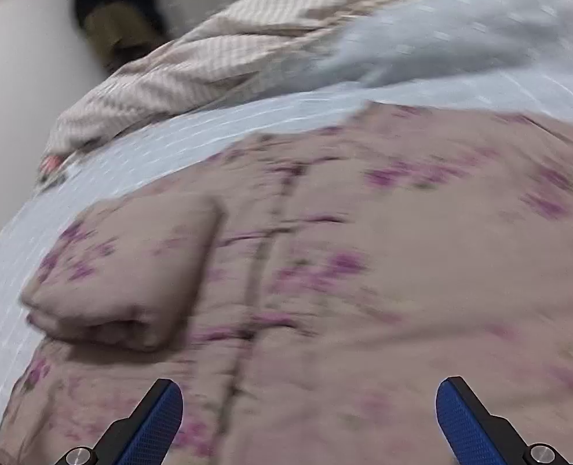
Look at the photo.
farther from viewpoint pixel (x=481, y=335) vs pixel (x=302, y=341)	pixel (x=302, y=341)
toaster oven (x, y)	not in this picture
